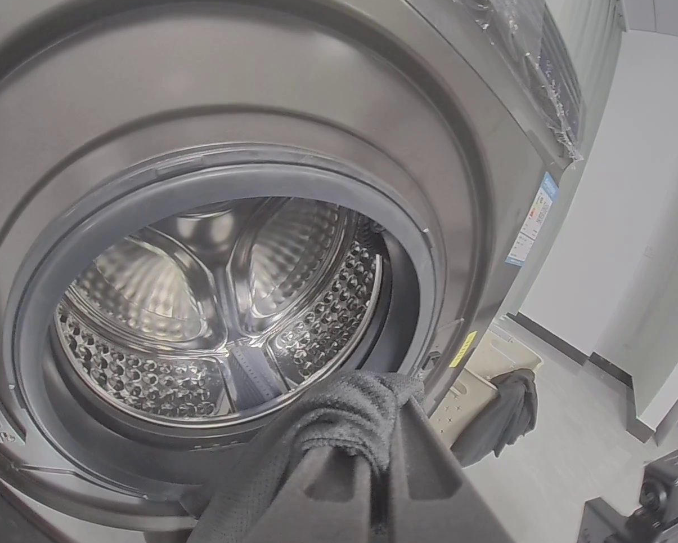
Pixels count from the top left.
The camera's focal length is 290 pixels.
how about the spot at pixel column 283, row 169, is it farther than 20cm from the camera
No.
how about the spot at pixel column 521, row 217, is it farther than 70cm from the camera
No.
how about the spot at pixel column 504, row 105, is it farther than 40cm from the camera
No.
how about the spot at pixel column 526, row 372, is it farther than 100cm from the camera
No.
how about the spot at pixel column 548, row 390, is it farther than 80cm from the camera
Yes.
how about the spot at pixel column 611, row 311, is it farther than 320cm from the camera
No.
